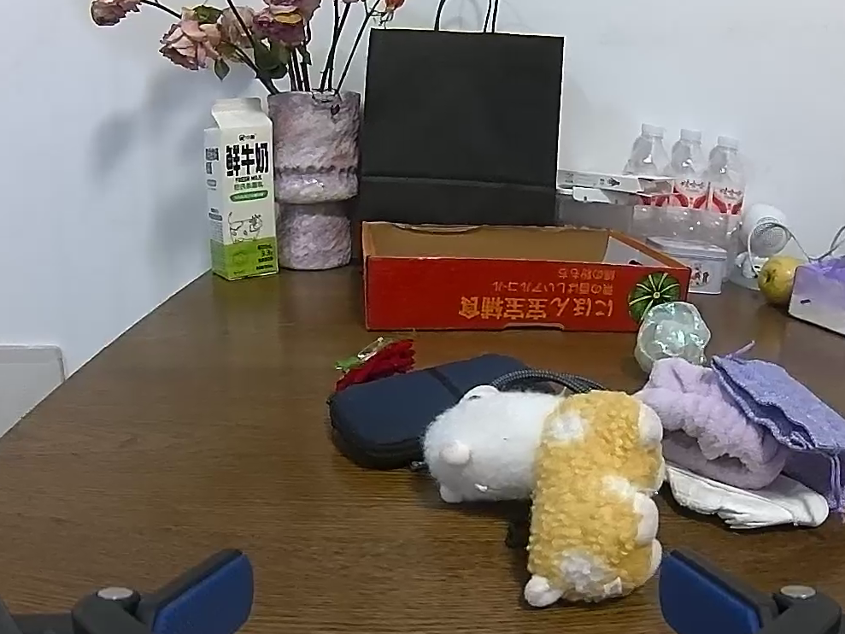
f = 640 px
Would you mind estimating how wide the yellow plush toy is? Roughly 5.4 cm.
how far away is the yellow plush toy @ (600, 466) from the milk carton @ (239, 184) Best guess: 64.9 cm.
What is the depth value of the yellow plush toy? Looks like 27.0 cm.
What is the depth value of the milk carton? Close to 73.9 cm.
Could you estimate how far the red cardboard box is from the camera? The red cardboard box sits about 58.1 cm away.
